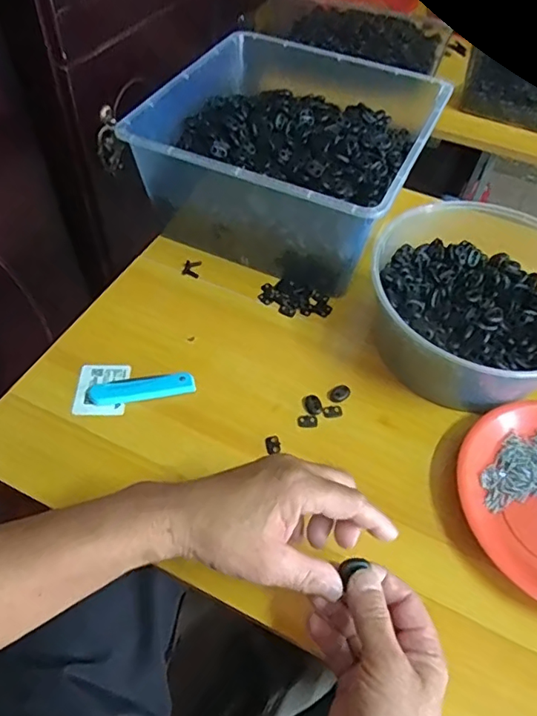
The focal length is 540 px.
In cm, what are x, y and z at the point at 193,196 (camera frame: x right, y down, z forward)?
(-8.7, -19.0, 63.0)

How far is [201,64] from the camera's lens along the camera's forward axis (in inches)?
26.68

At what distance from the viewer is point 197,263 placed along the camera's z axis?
2.125 ft

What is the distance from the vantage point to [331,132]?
65.0cm

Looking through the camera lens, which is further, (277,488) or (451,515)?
(451,515)

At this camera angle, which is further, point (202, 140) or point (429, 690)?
point (202, 140)

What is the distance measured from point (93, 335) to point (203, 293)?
13.3 centimetres

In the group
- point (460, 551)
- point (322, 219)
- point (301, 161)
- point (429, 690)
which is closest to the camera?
point (429, 690)

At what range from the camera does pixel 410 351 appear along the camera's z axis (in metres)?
0.49

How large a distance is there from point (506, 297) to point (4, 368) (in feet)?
1.95

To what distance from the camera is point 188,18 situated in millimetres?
728

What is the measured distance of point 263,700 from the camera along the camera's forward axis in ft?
2.54

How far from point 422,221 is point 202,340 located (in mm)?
270

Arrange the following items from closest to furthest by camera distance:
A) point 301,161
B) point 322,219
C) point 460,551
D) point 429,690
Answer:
point 429,690, point 460,551, point 322,219, point 301,161

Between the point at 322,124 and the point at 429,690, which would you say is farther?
the point at 322,124

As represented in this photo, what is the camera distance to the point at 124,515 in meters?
0.33

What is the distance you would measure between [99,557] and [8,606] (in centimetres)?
5.7

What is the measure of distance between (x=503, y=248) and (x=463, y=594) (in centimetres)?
37.0

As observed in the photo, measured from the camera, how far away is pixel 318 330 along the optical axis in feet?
1.96

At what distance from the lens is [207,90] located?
27.29 inches

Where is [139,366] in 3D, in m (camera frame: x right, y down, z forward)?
(-0.133, 0.009, 0.555)

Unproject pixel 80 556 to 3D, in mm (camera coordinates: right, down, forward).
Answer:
(-110, 116, 313)

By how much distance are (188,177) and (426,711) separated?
54.4 centimetres
